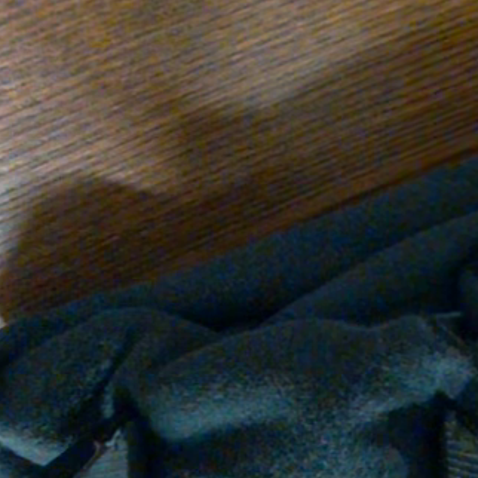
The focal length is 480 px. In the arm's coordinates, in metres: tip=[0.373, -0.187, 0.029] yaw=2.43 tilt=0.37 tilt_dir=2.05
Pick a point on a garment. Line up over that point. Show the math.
Garment: pixel (294, 395)
Going straight down, the gripper lands at: (291, 432)
Offset right in the picture ≈ -0.002 m
Offset up in the picture ≈ 0.017 m
Picture right, in the arm's axes = (cos(yaw), sin(yaw)) = (cos(2.43), sin(2.43)) = (-0.757, 0.653)
Picture up, in the arm's axes = (-sin(yaw), cos(yaw)) = (-0.653, -0.757)
Move = offset right × picture right + offset up × picture up = -0.002 × (-0.757, 0.653) + 0.017 × (-0.653, -0.757) = (-0.010, -0.014) m
Target = tip + move = (0.373, -0.187) + (-0.010, -0.014) = (0.363, -0.201) m
Length of the move = √((-0.010)² + (-0.014)²) = 0.017 m
Lined up before the move (within 0.02 m)? 0.017 < 0.02, so yes
